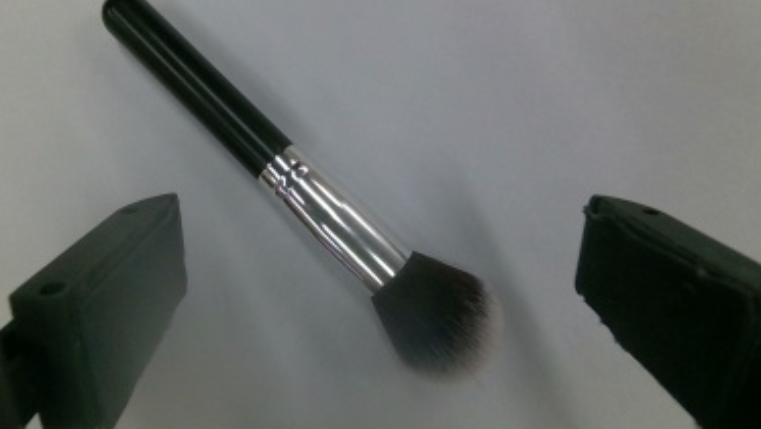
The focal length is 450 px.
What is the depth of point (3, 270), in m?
0.160
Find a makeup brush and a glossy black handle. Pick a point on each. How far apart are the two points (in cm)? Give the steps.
Makeup brush: pixel (435, 305), depth ≈ 12.7 cm
Glossy black handle: pixel (221, 107), depth ≈ 14.0 cm
Difference in the image plane ≈ 8.7 cm
Depth difference = 14.0 - 12.7 = 1.3 cm
Total distance = sqrt(difference in the image plane^2 + depth difference^2) = sqrt(8.7^2 + 1.3^2) = 8.8 cm
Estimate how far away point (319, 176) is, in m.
0.138
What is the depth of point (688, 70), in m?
0.144
